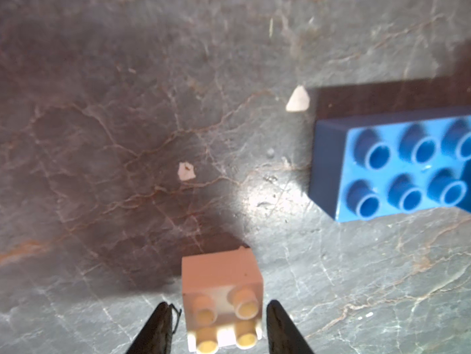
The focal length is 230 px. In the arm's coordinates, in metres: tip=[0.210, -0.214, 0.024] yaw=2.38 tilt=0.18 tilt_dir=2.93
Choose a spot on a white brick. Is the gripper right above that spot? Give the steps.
White brick: at (221, 291)
Going straight down, the gripper lands at: (218, 313)
Gap right in the picture ≈ 0.000 m
Gap up in the picture ≈ 0.016 m
Picture right, in the arm's axes = (cos(yaw), sin(yaw)) = (cos(2.38), sin(2.38)) = (-0.724, 0.690)
Picture up, in the arm's axes = (-sin(yaw), cos(yaw)) = (-0.690, -0.724)
Move = gap right × picture right + gap up × picture up = 0.000 × (-0.724, 0.690) + 0.016 × (-0.690, -0.724) = (-0.011, -0.012) m
Goal = tip + move = (0.210, -0.214) + (-0.011, -0.012) = (0.199, -0.226) m
Distance to move = √((-0.011)² + (-0.012)²) = 0.016 m
Lined up (within 0.02 m)? 0.016 < 0.02, so yes
